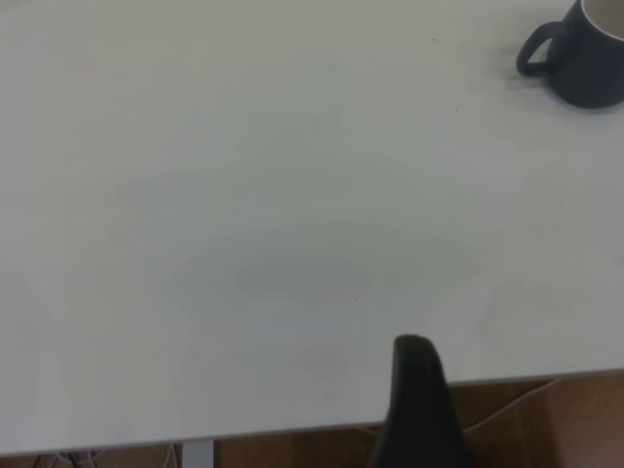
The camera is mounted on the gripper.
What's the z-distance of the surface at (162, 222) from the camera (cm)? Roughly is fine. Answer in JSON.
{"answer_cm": 52}
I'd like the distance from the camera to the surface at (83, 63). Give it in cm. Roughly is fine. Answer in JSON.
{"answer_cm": 60}
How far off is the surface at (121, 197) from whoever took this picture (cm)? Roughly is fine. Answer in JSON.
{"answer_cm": 53}
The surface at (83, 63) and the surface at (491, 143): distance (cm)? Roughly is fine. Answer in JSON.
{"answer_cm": 41}
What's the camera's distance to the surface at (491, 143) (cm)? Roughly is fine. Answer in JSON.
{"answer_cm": 56}
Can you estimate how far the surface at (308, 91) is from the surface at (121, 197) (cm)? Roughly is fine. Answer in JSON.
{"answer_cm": 20}
